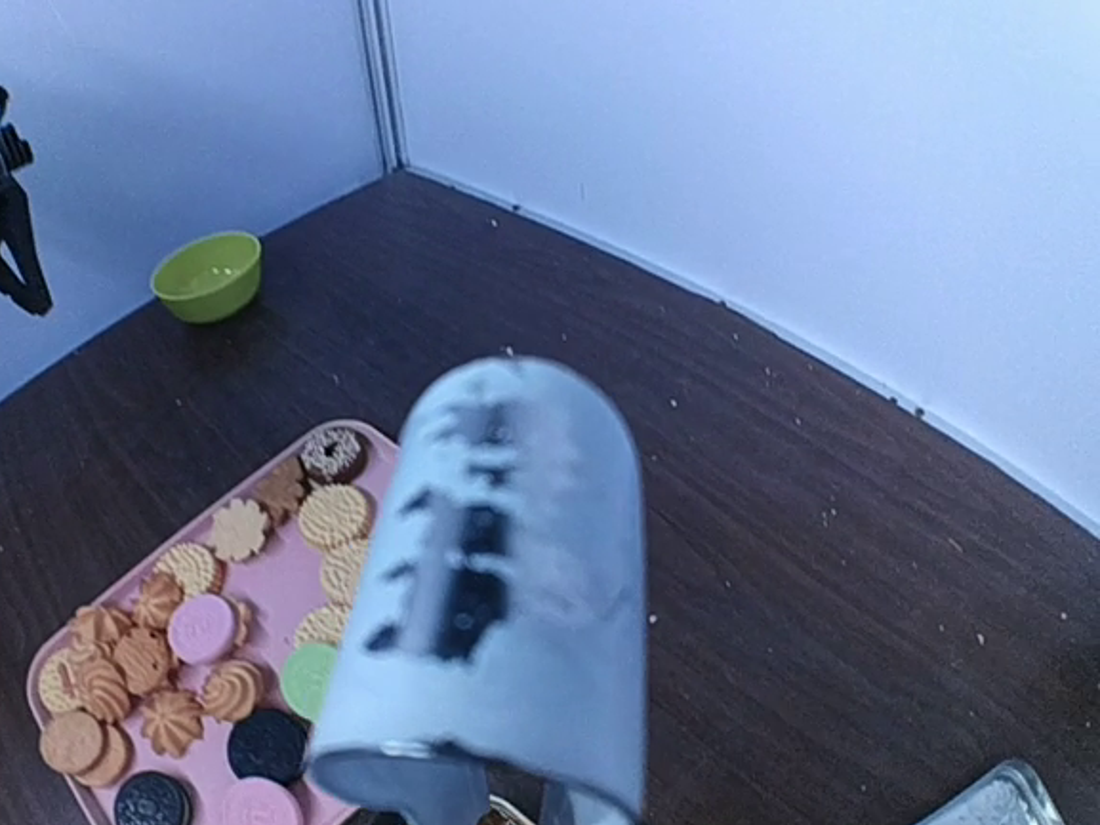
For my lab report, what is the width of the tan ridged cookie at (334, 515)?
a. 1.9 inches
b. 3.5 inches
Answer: a.
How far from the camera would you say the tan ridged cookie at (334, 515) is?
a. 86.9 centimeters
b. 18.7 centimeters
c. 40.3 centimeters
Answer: c.
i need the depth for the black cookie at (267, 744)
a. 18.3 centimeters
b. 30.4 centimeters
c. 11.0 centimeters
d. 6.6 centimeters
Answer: b.
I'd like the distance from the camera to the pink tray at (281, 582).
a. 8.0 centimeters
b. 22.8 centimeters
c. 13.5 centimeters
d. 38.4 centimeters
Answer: d.
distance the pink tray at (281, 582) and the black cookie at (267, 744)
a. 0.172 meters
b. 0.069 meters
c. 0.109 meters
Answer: c.
